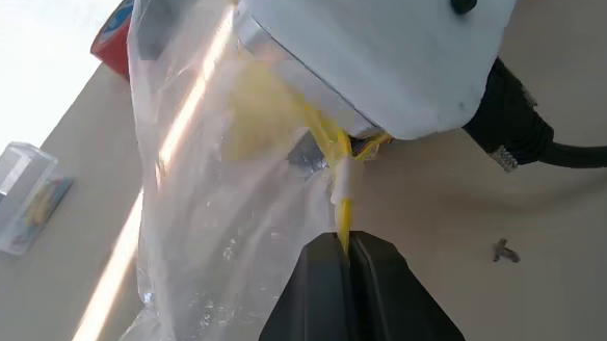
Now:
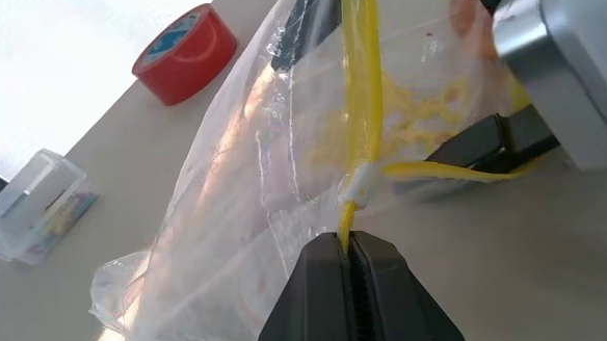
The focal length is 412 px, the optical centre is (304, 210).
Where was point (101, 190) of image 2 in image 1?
[76, 175]
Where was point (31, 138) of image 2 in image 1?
[4, 138]
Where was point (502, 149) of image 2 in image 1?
moved
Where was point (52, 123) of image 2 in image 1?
[23, 120]
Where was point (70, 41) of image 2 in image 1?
[27, 33]
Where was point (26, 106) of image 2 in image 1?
out of view
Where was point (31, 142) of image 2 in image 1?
[5, 142]
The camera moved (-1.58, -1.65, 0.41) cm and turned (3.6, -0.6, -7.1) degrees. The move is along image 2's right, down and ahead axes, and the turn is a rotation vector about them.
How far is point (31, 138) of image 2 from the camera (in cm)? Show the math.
Same point in image 1: (4, 138)
Lens distortion: small
Corrected for the turn = (4, 138) rotated by (-3.6, 0.6, 7.1) degrees = (23, 129)
Disparity in y = 129 - 138 = -9 px, too small to triangulate
Depth by eye ≈ 70.0 cm
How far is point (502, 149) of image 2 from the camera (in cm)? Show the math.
Same point in image 1: it moved, so can't triangulate
Depth by eye ≈ 15.0 cm
